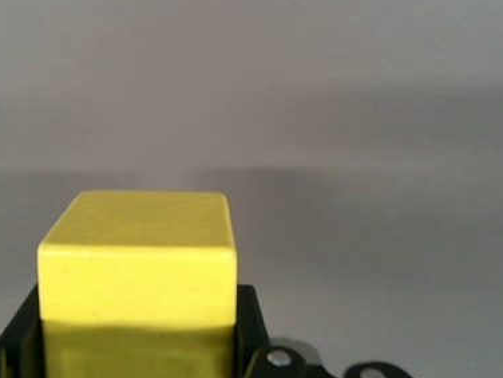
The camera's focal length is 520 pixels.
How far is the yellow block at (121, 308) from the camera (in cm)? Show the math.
Actual size ≈ 5.1 cm
Edge pixels: (40, 308), (234, 308)
Apparent size = 234 − 40 = 194 px
Depth = focal length × actual size ÷ apparent size = 520 × 5.1 ÷ 194 = 13.7 cm
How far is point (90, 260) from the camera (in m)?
0.131
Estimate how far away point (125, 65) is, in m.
0.257
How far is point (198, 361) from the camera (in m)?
0.134
